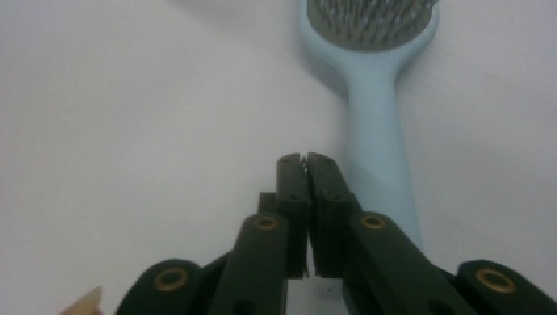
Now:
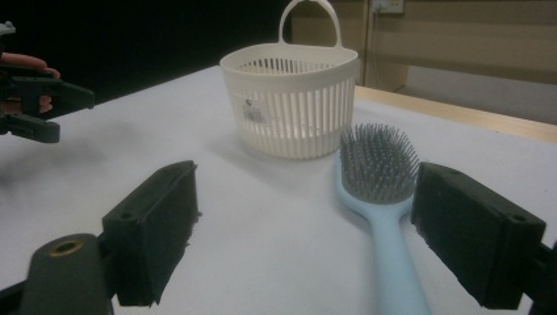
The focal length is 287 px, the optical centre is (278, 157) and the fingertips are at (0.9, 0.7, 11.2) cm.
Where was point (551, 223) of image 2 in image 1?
out of view
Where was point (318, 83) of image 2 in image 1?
out of view
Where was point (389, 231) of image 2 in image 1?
[375, 95]
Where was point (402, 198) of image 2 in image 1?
[406, 38]
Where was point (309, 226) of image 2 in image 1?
[257, 88]
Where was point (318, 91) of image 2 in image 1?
out of view
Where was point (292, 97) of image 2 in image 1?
out of view
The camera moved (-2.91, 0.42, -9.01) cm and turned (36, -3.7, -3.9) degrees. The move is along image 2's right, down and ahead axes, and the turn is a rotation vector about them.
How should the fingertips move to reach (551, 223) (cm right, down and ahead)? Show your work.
Match in image 1: out of view, so can't triangulate
Depth ≈ 22.0 cm
Right of the camera ≈ 21.1 cm
Down from the camera ≈ 5.1 cm
Offset = (right, down, depth) - fingertips = (21.1, 5.1, 22.0) - (0.9, 0.7, 11.2) = (20.2, 4.4, 10.8) cm
Between the fingers? no
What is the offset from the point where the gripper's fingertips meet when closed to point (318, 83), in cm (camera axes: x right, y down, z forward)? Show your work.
Match in image 1: out of view, so can't triangulate
Depth ≈ 27.1 cm
Right of the camera = (x - centre x) · depth / focal length = (318 - 278) · 27.1 / 287 = 3.8 cm
Down from the camera = (y - centre y) · depth / focal length = (83 - 157) · 27.1 / 287 = -7.0 cm
Offset = (right, down, depth) - fingertips = (3.8, -7.0, 27.1) - (0.9, 0.7, 11.2) = (2.9, -7.7, 15.9) cm
Between the fingers? no
